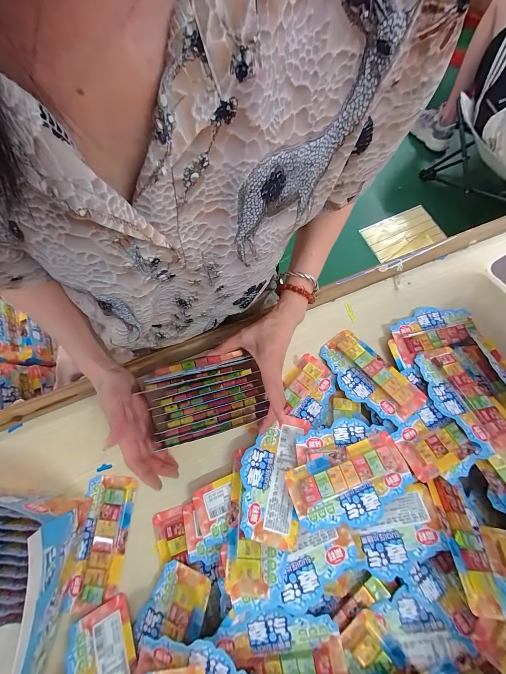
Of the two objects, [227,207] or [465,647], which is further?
[465,647]

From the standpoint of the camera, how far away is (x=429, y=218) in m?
1.25

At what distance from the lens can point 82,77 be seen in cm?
11.1

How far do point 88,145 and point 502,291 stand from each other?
1.927 feet

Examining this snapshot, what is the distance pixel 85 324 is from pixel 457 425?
1.624 ft

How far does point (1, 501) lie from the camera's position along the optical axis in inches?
11.23

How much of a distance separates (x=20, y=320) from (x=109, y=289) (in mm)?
579

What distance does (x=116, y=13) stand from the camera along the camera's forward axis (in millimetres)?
102

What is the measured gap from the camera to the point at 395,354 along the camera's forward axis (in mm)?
400

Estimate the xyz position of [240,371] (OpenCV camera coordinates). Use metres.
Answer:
(-0.017, 0.047, 0.367)

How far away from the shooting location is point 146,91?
120 millimetres

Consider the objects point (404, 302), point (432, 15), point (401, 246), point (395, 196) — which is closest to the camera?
point (432, 15)

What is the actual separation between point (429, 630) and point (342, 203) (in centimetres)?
46.5

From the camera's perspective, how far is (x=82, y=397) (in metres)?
0.38

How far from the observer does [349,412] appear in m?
0.36

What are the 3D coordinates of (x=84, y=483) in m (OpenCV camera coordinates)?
(-0.228, 0.199, 0.360)

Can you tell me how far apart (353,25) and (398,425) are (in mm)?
377

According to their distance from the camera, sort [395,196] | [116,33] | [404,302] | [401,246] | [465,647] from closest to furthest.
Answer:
[116,33] → [465,647] → [404,302] → [401,246] → [395,196]

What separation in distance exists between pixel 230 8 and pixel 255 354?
11.18 inches

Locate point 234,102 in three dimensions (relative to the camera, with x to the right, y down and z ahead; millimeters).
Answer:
(-10, -122, 137)

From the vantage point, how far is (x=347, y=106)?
0.584 feet

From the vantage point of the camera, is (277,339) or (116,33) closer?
(116,33)

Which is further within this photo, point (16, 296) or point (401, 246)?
point (401, 246)
